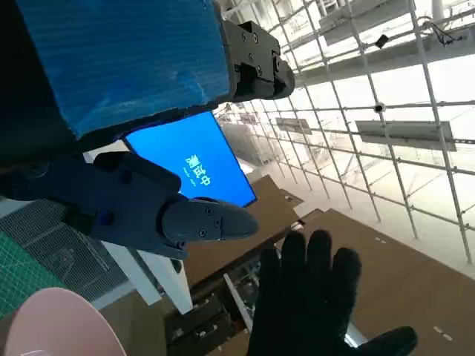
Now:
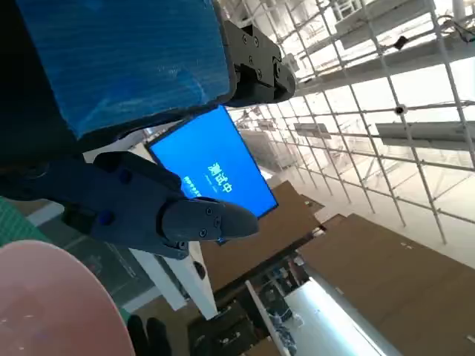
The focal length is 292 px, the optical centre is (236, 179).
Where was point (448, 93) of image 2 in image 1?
[425, 93]
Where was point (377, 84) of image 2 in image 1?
[358, 81]
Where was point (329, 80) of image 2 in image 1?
[312, 76]
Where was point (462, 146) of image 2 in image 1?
[436, 145]
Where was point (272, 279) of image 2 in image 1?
[250, 273]
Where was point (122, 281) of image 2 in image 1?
[95, 275]
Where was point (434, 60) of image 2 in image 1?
[413, 60]
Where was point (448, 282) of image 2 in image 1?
[418, 276]
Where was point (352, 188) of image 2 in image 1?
[331, 183]
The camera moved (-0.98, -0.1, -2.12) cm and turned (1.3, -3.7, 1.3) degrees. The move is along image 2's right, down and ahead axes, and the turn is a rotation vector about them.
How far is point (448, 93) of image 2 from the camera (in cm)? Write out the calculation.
Same point in image 1: (425, 93)
Lens distortion: small
Corrected for the turn = (425, 93) rotated by (-1.3, 3.7, -1.3) degrees = (449, 92)
Disparity in x = 449 - 448 = 1 px, too small to triangulate
Depth by eye: about 245.4 cm
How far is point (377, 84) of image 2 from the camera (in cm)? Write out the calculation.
Same point in image 1: (358, 81)
Lens distortion: small
Corrected for the turn = (358, 81) rotated by (-1.3, 3.7, -1.3) degrees = (377, 83)
Disparity in y = 83 - 84 = -1 px, too small to triangulate
Depth by eye: about 315.0 cm
